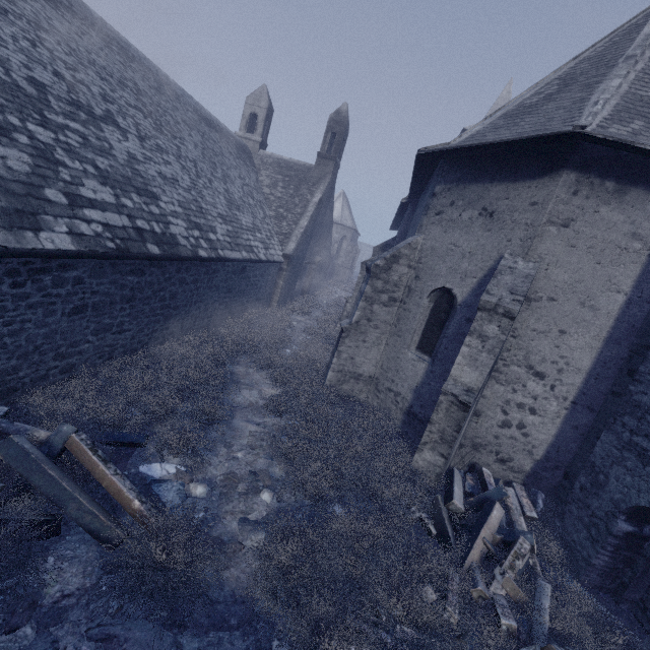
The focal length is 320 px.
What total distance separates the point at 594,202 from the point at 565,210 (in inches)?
19.9

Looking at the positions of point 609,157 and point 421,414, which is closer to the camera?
point 609,157

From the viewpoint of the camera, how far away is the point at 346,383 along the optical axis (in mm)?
9750

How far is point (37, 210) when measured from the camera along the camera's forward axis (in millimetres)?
5125

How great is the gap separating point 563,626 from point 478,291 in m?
5.63

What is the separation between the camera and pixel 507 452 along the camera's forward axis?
7340 millimetres

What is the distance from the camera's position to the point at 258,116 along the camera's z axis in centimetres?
2212

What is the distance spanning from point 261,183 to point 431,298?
16.0 meters

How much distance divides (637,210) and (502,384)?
4103 mm

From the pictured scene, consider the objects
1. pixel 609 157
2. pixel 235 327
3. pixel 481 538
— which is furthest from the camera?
pixel 235 327

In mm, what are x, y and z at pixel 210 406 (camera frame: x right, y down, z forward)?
(-2436, 1743, 6930)

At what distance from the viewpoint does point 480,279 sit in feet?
24.2

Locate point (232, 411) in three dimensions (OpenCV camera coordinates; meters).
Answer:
(-2.13, 1.99, 7.45)

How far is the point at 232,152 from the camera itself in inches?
701

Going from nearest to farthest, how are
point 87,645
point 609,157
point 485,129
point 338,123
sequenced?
point 87,645
point 609,157
point 485,129
point 338,123

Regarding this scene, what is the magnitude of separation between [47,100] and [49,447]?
6.94m

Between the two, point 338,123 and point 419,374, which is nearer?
point 419,374

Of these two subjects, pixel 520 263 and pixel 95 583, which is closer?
pixel 95 583

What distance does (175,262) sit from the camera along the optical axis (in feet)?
27.7

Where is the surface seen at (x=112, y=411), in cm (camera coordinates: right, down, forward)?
(-382, 156, 583)

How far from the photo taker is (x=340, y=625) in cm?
343

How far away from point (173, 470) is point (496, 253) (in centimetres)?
758

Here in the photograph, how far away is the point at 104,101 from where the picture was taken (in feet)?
28.3
